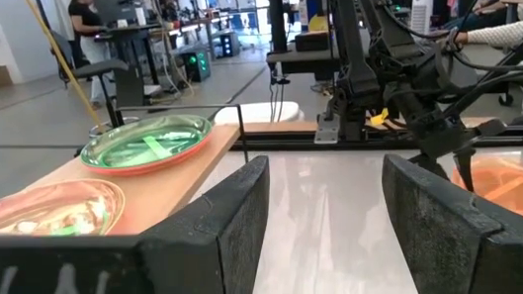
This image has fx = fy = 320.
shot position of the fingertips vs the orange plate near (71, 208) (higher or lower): Higher.
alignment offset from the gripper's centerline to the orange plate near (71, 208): Left: 9.3 inches, down: 5.4 inches.
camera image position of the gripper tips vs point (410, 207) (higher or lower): Higher.
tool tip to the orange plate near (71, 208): 12.7 inches.
